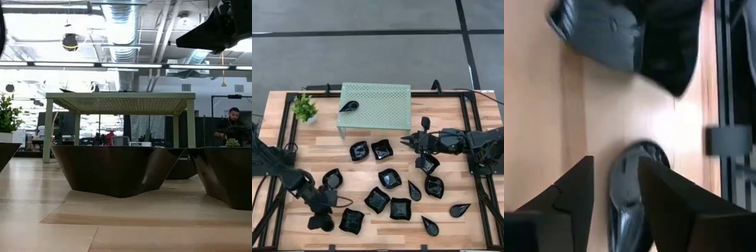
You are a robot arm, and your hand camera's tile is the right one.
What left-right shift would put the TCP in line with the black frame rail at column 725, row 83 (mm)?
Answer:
105 mm right.
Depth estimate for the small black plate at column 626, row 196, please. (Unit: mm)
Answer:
149 mm.
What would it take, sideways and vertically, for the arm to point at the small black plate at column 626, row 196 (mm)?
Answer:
9 mm right; 37 mm down.
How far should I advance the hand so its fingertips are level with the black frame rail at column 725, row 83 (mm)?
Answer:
108 mm.
